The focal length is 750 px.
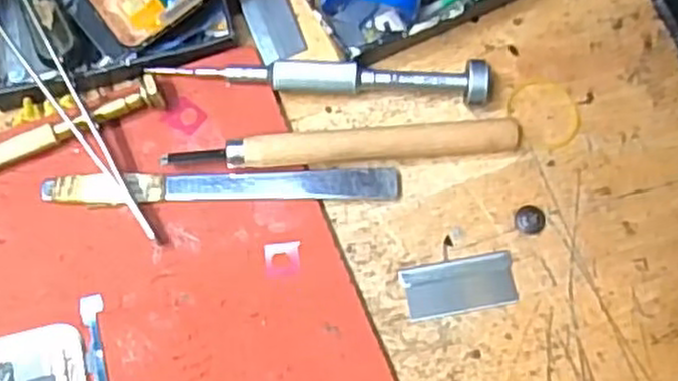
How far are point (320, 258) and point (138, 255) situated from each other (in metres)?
0.065

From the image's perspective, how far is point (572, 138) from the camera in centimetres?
28.5

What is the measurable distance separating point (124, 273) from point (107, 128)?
0.056 meters

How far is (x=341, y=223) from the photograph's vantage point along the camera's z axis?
27.6 centimetres

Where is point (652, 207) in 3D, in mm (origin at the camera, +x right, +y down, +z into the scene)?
(113, 6, 275)

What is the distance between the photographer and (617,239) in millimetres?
272

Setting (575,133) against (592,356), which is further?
(575,133)

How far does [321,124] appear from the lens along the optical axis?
0.288 metres

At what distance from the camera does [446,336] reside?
0.858 feet

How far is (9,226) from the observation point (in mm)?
270

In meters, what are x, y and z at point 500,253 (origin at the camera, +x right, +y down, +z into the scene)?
(0.058, 0.022, 0.270)

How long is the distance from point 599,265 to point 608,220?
1.7 centimetres

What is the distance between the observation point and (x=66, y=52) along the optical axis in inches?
11.12

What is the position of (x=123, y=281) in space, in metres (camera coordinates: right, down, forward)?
(-0.076, 0.032, 0.264)

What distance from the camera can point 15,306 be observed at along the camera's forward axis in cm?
26.0

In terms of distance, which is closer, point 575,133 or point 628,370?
point 628,370

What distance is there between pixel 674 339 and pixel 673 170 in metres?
0.062

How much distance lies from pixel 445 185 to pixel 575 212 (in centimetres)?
4.7

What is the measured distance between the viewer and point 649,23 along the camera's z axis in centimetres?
29.8

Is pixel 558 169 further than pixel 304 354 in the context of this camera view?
Yes

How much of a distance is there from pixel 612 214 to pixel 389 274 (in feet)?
0.275
